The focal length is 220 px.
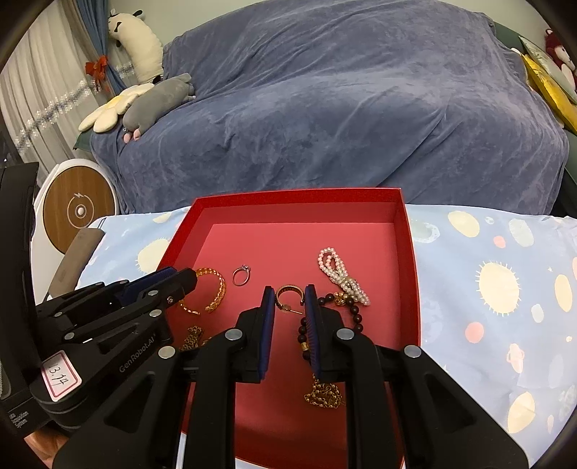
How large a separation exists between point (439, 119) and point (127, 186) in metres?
1.342

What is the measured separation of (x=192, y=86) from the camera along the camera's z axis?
38.01 inches

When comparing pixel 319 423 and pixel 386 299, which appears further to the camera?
pixel 386 299

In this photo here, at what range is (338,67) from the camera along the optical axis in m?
0.693

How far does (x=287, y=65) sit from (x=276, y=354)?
3.315ft

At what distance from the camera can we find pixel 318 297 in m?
0.199

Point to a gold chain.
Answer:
(324,394)

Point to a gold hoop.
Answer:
(285,287)

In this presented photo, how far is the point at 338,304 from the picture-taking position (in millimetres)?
186

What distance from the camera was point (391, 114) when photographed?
0.504m

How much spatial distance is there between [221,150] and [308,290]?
27.88 inches

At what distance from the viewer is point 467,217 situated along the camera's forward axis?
0.695ft

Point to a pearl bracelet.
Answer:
(342, 274)

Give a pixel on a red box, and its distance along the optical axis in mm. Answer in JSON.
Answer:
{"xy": [295, 197], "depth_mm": 232}

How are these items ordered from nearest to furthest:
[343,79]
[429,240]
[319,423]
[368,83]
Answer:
[319,423] → [429,240] → [368,83] → [343,79]

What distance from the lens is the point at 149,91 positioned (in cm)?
79.0

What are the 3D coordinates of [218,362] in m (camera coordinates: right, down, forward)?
(-0.023, 0.042, 0.061)

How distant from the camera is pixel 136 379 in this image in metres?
0.047

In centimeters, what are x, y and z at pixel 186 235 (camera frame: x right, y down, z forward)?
(-12.2, 0.1, 24.6)

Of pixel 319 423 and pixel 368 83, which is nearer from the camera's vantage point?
pixel 319 423

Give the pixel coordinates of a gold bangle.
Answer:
(218, 288)

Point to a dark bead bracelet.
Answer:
(357, 318)

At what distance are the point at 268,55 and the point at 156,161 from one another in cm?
68.2
